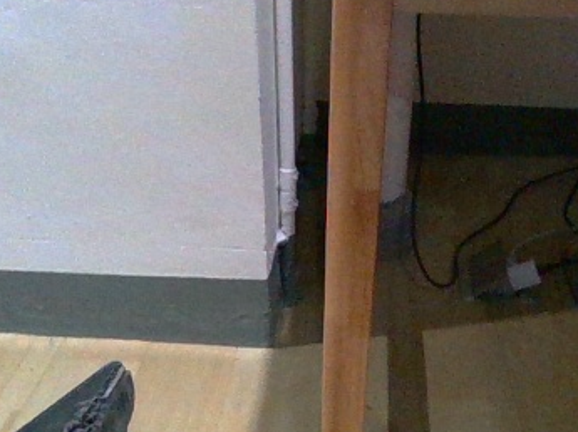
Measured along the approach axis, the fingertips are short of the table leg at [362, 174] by 34.5 cm.
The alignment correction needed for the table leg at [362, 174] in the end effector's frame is 0.9 cm to the right and 11.3 cm down.
